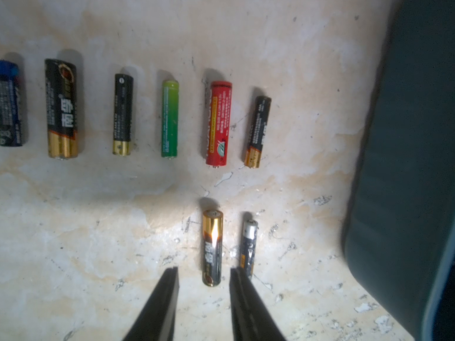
State whether the black-and-gold battery at [258, 128] appears left or right of the gripper. Tell me briefly.
=> Looks like right.
State whether the slim battery at [5, 69] appears left or right of the gripper. Tell me briefly.
=> Looks like left.
Report fingertip-to-small black-and-copper battery at [213, 217] range. Answer in cm. Answer in a sentence.
=> I estimate 4 centimeters.
What depth does the camera see the slim battery at [5, 69] at (cm)? Answer in a sentence.
=> It's 10 centimeters away.
What's the image-vertical offset of the black-and-gold battery at [258, 128] from the gripper's line in the wrist camera (cm)? Tell me briefly.
=> About 5 centimeters up.
how much further forward from the gripper tips to the black-and-gold battery at [258, 128]
Answer in cm. Tell me briefly.
=> 6 centimeters from the fingertips.
